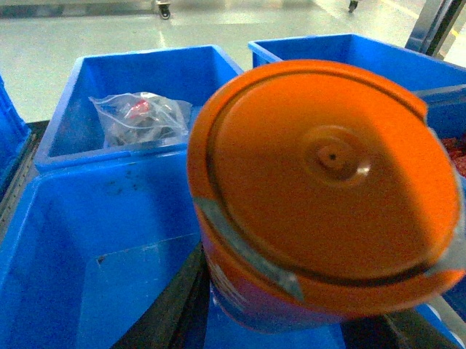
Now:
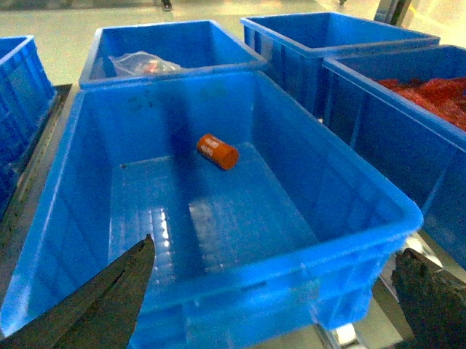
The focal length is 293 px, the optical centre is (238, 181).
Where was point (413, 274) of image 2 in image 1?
on the gripper
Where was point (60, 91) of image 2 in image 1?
[35, 128]
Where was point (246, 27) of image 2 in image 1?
[255, 54]
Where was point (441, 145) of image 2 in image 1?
out of view
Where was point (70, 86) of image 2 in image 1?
[46, 123]
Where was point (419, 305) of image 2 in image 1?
on the gripper
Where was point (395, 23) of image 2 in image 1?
[432, 51]
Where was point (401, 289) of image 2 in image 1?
on the gripper
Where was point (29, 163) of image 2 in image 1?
out of view
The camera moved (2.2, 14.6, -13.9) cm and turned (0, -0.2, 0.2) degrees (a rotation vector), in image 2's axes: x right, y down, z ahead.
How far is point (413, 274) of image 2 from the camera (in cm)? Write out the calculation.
In image 1: it moves with the camera, so can't triangulate
Depth by eye ≈ 8.9 cm
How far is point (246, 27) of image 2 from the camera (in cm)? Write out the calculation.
In image 1: (255, 54)
Lens distortion: small
Without the rotation = (255, 54) rotated by (0, 0.2, -0.2) degrees = (256, 54)
Parallax in y = 54 - 27 = 27 px
Pixels from centre = 54 - 181 = -127 px
Depth = (focal length × move down - pixels from centre × move ahead) / parallax = (293 × 14.6 - (-127) × (-13.9)) / 27 = (4277.8 - 1765.3) / 27 = 2512.5 / 27 = 93.1 cm
